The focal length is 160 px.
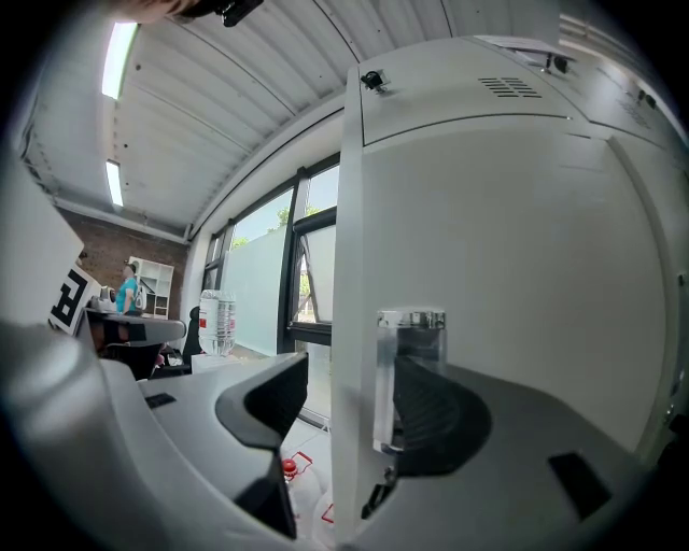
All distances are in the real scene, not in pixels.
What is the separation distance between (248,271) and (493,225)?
2.067m

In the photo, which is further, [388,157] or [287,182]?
[287,182]

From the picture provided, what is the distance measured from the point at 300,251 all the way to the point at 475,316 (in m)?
1.337

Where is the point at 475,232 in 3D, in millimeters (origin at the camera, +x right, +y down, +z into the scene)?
(85, -29, 91)

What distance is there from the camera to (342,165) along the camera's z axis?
167 mm

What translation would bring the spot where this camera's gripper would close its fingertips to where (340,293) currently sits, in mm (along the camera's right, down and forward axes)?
(1, -38, 28)

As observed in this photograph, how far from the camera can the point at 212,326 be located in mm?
800

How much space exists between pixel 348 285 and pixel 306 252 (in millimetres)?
1279

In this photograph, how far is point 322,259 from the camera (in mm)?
1272

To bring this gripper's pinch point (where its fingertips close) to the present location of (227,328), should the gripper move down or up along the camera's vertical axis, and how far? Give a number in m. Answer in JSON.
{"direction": "down", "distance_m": 0.288}

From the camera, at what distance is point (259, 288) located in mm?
1551

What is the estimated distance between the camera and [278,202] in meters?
1.658

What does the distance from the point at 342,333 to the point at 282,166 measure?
5.964 ft

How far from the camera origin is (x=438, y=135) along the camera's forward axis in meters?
0.113

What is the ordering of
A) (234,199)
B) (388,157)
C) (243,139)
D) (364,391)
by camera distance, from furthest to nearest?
(234,199), (243,139), (388,157), (364,391)

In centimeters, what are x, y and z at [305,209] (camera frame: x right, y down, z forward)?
(-39.0, -61.3, 141.3)

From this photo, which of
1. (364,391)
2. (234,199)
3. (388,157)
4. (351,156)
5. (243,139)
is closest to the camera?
(364,391)

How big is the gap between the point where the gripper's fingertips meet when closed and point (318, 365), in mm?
1237

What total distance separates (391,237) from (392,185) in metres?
0.050

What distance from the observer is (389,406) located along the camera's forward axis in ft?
0.315

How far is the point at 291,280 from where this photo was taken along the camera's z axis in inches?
47.82

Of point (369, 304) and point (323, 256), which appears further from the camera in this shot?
point (323, 256)

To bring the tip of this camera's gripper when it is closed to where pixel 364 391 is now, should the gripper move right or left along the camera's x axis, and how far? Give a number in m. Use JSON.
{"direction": "right", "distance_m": 0.020}

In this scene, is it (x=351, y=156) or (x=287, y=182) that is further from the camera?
(x=287, y=182)

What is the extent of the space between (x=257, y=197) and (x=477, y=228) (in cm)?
231.6

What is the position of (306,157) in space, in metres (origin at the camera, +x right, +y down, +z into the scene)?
(-0.387, -1.110, 1.307)

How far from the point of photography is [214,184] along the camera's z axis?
69.36 inches
